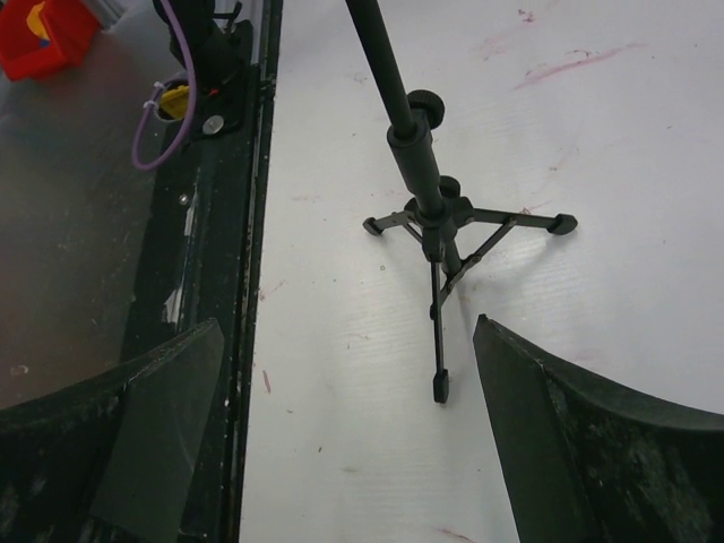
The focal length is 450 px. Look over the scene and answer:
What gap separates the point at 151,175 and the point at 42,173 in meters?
0.21

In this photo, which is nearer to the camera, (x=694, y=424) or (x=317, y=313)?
(x=694, y=424)

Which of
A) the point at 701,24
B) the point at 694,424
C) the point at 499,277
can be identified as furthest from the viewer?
the point at 701,24

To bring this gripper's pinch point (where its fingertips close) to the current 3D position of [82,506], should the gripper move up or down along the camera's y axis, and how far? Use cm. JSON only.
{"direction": "down", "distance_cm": 2.1}

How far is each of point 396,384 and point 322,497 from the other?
0.304 ft

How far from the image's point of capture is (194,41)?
484 mm

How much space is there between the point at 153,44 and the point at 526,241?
640 mm

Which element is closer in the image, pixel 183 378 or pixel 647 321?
pixel 183 378

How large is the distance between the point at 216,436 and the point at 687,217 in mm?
384

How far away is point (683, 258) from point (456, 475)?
0.21 m

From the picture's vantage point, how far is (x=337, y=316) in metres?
0.36

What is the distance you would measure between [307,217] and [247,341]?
0.413ft

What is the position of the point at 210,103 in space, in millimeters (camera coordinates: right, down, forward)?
(-188, -208, 538)

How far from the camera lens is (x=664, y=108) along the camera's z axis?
34.7 cm

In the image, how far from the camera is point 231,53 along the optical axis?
0.53 meters

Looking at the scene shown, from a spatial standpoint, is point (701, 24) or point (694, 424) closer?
point (694, 424)

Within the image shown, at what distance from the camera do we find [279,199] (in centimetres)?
44.2

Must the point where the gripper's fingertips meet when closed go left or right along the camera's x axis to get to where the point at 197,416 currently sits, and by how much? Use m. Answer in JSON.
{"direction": "left", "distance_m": 0.042}

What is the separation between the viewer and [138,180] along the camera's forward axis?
0.53 meters

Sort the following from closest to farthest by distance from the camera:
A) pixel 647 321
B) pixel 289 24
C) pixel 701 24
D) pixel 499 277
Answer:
pixel 647 321, pixel 499 277, pixel 701 24, pixel 289 24

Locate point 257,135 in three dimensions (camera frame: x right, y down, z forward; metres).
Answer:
(-0.122, -0.157, 0.502)

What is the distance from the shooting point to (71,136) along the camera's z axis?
630mm

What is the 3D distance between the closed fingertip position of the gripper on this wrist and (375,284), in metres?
0.22

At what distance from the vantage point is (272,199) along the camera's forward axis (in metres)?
0.45

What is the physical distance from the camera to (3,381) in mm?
459

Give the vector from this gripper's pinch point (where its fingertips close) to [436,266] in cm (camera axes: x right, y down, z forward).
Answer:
(4.9, -2.4, 11.9)

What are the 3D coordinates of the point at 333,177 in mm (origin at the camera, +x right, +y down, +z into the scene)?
(-31, -94, 431)
